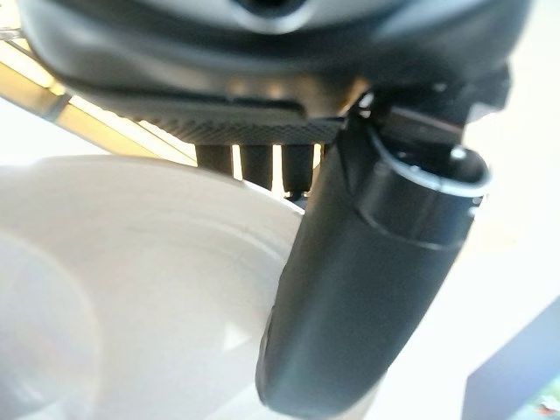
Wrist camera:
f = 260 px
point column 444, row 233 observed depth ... 5.7 cm
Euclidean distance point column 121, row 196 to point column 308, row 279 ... 9.4 cm
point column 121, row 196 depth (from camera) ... 11.7 cm
